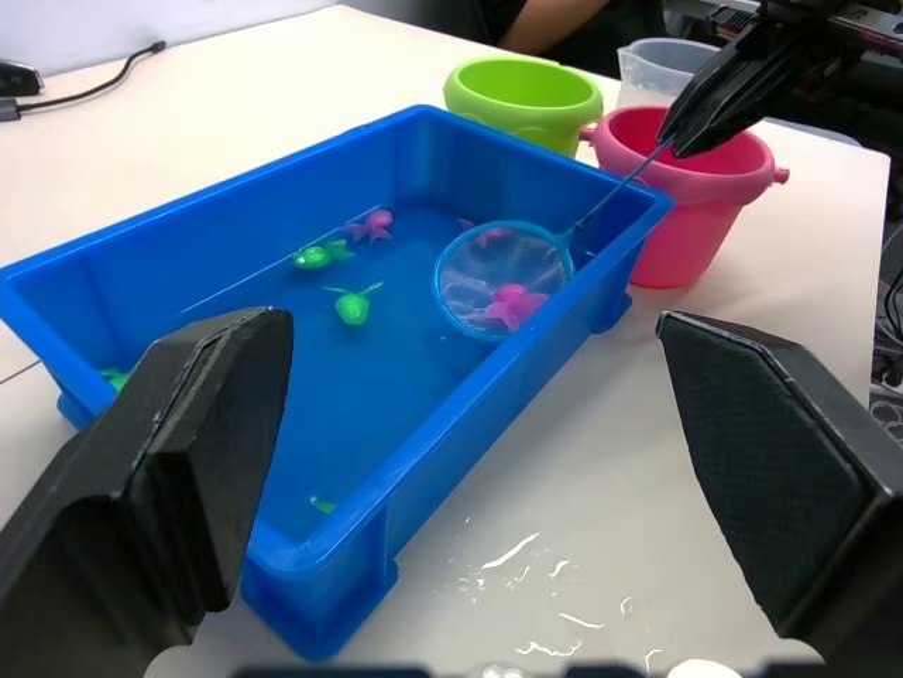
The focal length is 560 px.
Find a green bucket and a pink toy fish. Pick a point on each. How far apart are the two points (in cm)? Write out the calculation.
Green bucket: at (528, 85), depth ≈ 44.8 cm
Pink toy fish: at (377, 222), depth ≈ 38.1 cm
Difference across the image ≈ 16.8 cm
Depth difference = 44.8 − 38.1 = 6.7 cm
Total distance = √(difference across the image² + depth difference²) = √(16.8² + 6.7²) = 18.1 cm
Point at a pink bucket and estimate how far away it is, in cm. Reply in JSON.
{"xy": [710, 184], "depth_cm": 29.7}
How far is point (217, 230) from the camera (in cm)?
29.4
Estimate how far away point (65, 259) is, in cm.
24.0
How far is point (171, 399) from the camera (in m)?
0.063
